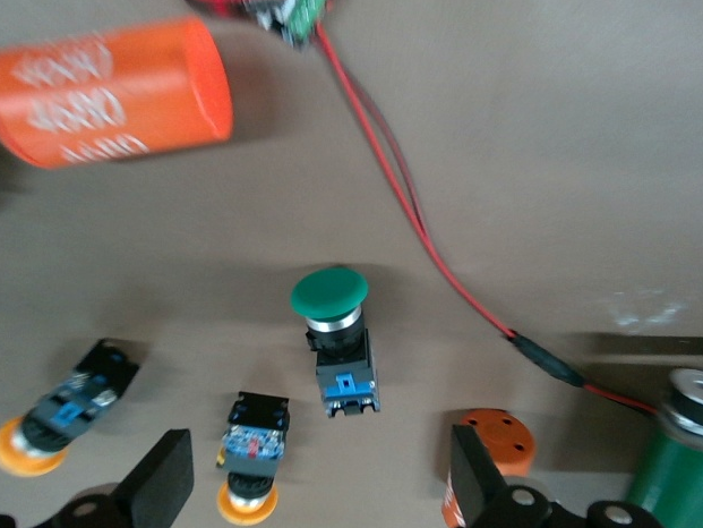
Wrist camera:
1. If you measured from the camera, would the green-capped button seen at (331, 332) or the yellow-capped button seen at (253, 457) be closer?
The green-capped button
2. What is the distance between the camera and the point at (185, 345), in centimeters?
26.1 cm
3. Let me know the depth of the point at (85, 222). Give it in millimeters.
228 mm
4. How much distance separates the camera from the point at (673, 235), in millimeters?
231 mm
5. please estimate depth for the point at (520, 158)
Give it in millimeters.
214 mm
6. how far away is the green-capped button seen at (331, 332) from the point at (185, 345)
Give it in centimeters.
10.1 cm
